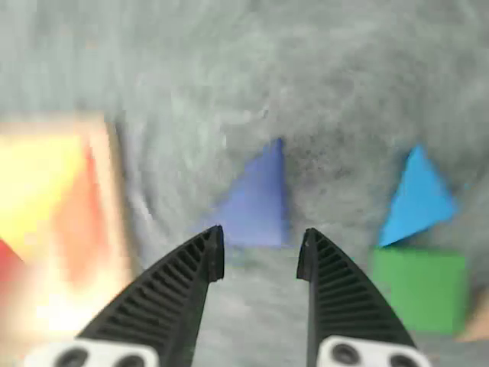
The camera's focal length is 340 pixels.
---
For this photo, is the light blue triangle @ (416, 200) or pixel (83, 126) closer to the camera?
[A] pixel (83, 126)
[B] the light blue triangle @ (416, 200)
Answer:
B
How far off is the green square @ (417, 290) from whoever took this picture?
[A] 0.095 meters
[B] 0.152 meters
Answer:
B
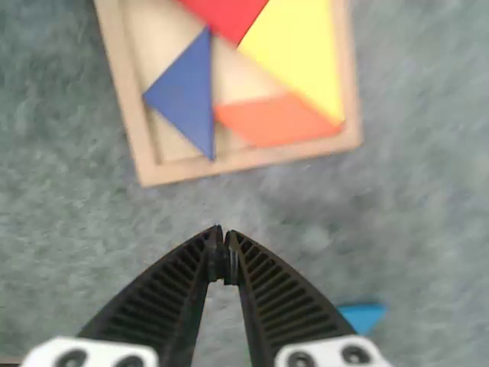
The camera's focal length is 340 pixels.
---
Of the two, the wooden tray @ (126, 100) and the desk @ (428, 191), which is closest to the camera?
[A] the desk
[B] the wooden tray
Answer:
B
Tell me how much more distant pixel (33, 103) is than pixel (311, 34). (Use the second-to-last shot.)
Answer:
0.025 meters
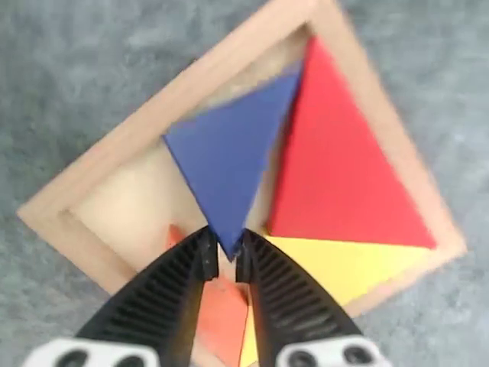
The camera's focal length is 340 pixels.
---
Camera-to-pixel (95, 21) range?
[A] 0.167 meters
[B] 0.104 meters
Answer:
B
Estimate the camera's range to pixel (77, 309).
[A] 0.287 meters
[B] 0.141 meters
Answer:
B
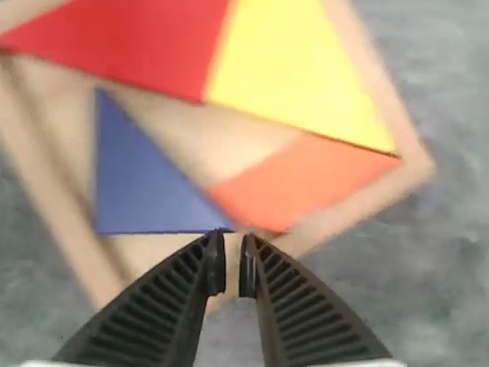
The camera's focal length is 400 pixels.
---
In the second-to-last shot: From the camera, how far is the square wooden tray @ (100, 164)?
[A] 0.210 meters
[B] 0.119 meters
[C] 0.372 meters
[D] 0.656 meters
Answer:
B
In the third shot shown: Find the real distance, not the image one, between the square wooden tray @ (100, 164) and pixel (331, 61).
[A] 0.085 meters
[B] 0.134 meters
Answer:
A
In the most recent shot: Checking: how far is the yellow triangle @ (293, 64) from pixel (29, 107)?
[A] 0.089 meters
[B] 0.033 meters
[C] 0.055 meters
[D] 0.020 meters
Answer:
A
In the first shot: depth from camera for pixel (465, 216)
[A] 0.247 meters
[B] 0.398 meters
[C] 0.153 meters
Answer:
C
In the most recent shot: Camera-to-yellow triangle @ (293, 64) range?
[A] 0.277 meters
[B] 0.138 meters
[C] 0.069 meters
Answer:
B
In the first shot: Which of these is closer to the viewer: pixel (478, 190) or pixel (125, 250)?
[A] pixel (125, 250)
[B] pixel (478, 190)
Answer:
B
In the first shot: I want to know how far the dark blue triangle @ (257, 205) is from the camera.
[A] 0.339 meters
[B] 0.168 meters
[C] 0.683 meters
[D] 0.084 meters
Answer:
B
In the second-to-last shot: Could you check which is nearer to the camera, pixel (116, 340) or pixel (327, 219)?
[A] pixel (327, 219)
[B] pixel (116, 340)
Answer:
B
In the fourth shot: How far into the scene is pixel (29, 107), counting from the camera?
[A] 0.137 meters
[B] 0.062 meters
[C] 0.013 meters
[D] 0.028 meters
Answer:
A
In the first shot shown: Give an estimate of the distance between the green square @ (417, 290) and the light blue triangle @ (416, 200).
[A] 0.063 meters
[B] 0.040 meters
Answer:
B
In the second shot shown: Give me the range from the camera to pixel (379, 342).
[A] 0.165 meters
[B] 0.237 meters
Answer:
B
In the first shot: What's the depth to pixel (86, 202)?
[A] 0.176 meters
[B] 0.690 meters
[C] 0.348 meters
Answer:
A
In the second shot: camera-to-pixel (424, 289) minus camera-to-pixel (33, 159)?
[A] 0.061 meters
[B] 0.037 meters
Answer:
A
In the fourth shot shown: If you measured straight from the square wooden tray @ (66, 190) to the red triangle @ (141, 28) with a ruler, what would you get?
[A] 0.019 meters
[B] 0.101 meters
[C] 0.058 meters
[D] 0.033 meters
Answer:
C
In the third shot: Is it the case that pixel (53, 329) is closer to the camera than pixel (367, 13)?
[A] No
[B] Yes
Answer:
A
